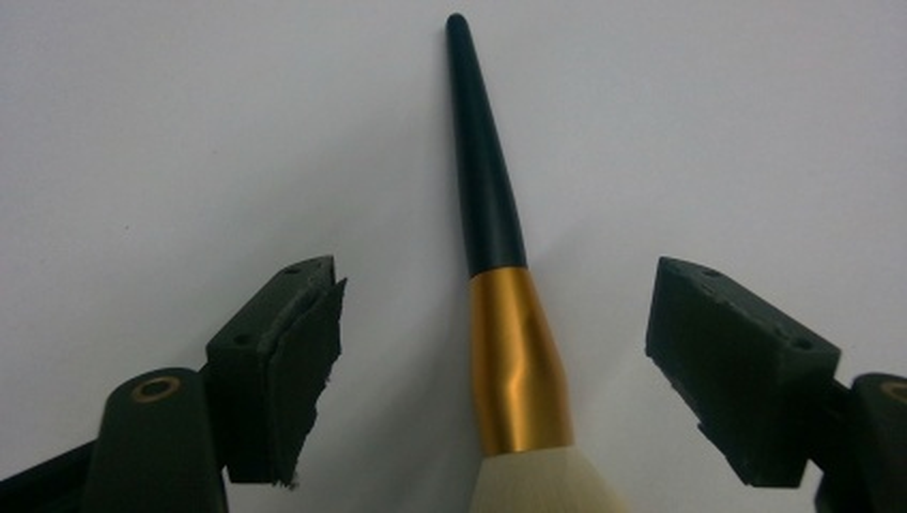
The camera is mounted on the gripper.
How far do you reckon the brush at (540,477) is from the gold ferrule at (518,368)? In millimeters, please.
25mm

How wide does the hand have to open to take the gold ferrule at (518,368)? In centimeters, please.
Somewhere near 2.2cm.

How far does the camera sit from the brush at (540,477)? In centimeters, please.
Maybe 10.6cm.

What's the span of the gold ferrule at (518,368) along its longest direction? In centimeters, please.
Best guess, 4.7cm.

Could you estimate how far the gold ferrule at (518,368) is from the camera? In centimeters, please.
It's about 11.7cm away.

